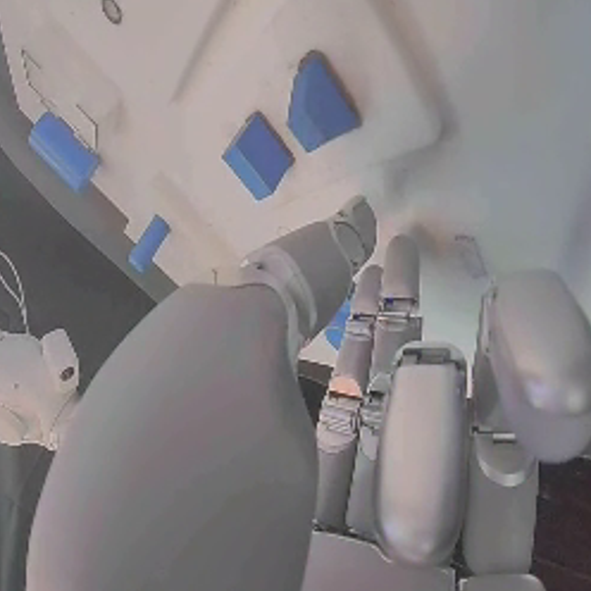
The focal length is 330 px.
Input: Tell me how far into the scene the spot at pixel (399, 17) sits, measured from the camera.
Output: The camera is 3.0 in from the spot at pixel (399, 17).
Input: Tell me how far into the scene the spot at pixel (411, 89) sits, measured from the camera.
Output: The camera is 3.4 in from the spot at pixel (411, 89).
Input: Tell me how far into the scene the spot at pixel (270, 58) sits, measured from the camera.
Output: The camera is 4.0 in from the spot at pixel (270, 58).
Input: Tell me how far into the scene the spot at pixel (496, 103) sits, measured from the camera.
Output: The camera is 3.0 in from the spot at pixel (496, 103).
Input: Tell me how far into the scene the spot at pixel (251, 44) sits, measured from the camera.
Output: The camera is 4.1 in from the spot at pixel (251, 44).
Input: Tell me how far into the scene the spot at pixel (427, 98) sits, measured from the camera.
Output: The camera is 3.4 in from the spot at pixel (427, 98).
